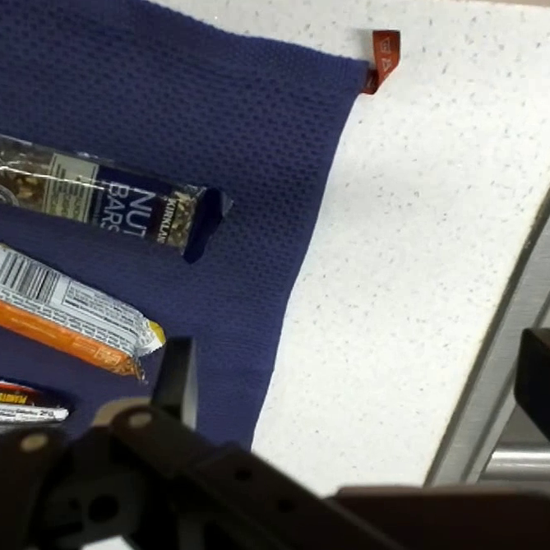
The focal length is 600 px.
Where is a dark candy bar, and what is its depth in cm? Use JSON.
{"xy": [72, 186], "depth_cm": 31.2}
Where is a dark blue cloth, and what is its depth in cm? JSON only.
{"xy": [102, 76], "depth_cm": 29.8}
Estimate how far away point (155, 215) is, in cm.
32.4
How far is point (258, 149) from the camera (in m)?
0.322
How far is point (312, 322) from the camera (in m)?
0.399
